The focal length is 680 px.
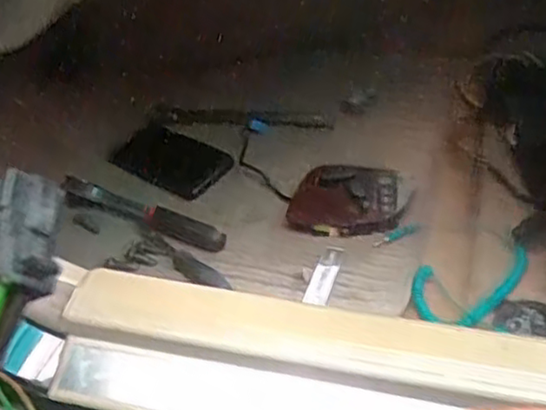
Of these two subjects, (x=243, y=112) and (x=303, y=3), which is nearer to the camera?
(x=303, y=3)

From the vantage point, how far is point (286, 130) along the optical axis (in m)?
0.859

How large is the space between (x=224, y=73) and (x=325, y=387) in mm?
449

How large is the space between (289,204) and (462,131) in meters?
0.213

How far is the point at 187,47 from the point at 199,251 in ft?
0.829

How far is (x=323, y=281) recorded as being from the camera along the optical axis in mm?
682

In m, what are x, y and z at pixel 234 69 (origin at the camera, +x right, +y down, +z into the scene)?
(-0.047, -0.166, 0.825)

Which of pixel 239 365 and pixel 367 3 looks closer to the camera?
pixel 239 365

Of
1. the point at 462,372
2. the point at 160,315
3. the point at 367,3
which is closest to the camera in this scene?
the point at 462,372

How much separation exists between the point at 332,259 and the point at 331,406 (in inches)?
8.56

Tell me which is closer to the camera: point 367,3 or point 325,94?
point 367,3

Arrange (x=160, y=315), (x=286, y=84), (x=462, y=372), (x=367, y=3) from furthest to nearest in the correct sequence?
(x=286, y=84) > (x=367, y=3) > (x=160, y=315) > (x=462, y=372)

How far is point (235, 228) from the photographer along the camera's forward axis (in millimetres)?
751

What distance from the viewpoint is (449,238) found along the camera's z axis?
2.353 ft

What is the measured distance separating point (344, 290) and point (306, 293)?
0.123 ft

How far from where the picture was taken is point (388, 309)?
2.191 feet

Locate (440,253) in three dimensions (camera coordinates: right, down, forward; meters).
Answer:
(0.175, 0.050, 0.710)

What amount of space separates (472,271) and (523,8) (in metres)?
0.267

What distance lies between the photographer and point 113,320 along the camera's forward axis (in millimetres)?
544

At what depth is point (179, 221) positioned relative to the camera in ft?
2.434

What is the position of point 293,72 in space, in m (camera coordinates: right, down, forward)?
(0.025, -0.161, 0.824)

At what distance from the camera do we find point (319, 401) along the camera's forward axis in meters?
0.509

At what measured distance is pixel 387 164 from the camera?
86.0 cm
